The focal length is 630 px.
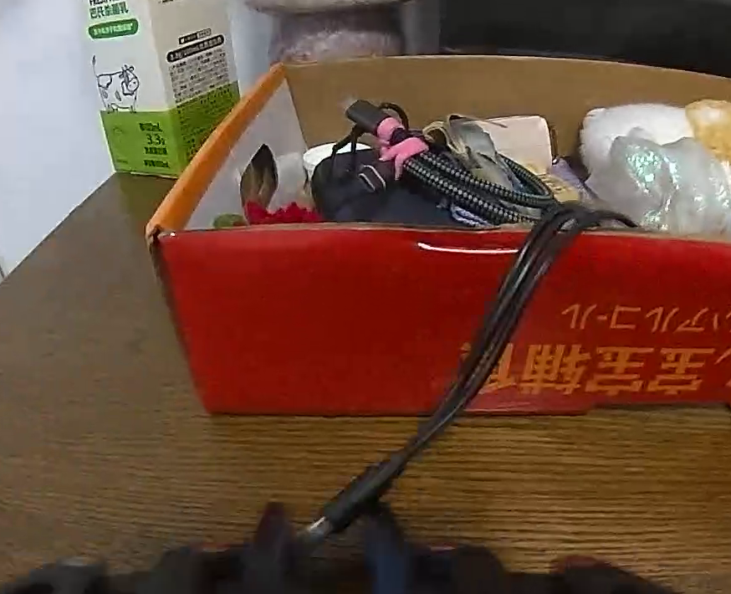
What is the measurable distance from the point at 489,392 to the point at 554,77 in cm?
23.8

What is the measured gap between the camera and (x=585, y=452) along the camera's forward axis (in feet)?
0.613

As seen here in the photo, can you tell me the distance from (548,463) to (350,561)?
0.069 meters

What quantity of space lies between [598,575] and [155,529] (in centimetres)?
13.2

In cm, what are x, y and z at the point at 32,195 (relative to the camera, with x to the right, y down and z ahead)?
(-39.7, -13.1, 67.0)

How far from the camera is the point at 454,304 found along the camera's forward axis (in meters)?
0.172

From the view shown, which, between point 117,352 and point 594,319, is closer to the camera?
point 594,319

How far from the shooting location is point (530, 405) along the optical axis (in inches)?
7.69

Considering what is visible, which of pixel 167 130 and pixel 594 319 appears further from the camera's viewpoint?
pixel 167 130

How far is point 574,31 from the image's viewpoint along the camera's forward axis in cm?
39.3

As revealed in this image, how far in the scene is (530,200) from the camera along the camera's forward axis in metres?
0.256

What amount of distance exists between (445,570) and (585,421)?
121mm

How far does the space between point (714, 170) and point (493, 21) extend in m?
0.213

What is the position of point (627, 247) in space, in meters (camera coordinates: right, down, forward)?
(0.071, -0.015, 0.159)

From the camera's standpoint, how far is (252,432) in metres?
0.201

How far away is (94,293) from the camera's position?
11.16 inches

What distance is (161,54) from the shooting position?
34.7 cm

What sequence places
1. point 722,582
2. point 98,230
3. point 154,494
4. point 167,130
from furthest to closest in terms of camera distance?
point 167,130 > point 98,230 > point 154,494 > point 722,582

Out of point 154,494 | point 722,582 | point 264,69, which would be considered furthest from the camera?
point 264,69

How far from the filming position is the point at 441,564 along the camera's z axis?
0.095m

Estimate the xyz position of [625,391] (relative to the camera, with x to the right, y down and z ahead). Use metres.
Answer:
(0.085, 0.029, 0.189)

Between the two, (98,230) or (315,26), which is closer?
(98,230)

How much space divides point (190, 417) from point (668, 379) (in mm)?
162
